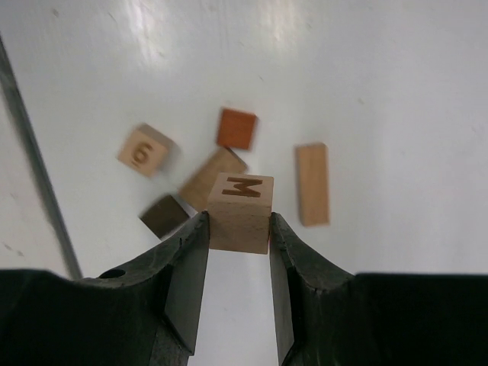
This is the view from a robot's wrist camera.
Q1. In OpenGL-style texture coordinates with v = 0 at the bottom of the image, which has the smaller v, the dark brown block at (165, 216) or the reddish-brown block at (236, 128)?
A1. The dark brown block

Q2. If a robot sorting these two by position mixed up its rule and ordered them right-to-left instead of left-to-right, which comes first, the dark brown block at (165, 216) or the tan bar?
A2. The tan bar

Q3. Poking the reddish-brown block at (236, 128) so it drifts toward the tan bar: right or left side, as the camera sees it?
A3. Left

Q4. If you push the dark brown block at (165, 216) toward the centre of the photo, on which side of it are you, right or left?
A4. Left

